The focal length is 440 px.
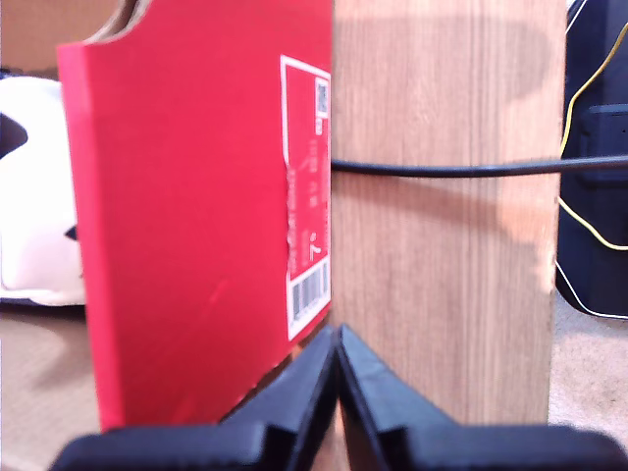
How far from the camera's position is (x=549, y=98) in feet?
0.485

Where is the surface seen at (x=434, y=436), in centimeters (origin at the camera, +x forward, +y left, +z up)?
(5.6, -1.4, -2.4)

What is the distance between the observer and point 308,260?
157 mm

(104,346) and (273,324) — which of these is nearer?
(104,346)

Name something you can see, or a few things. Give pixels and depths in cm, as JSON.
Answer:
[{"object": "shoebox", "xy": [187, 215], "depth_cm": 9.5}]

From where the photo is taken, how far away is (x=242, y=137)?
111 millimetres

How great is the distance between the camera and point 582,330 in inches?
33.14

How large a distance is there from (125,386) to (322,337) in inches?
2.06

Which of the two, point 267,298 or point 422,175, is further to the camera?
point 422,175

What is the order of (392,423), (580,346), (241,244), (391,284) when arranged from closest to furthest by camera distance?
(392,423), (241,244), (391,284), (580,346)

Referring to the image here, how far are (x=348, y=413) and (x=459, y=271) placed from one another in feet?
0.263

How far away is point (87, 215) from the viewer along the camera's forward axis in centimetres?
7.4

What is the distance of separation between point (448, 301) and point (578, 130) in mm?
640

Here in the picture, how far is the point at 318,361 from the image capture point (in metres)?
0.105

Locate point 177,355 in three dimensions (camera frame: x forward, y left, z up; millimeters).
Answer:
(95, 32, -24)

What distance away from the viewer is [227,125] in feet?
0.343

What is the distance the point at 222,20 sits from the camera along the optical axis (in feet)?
0.324

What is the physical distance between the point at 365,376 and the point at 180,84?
7.2cm
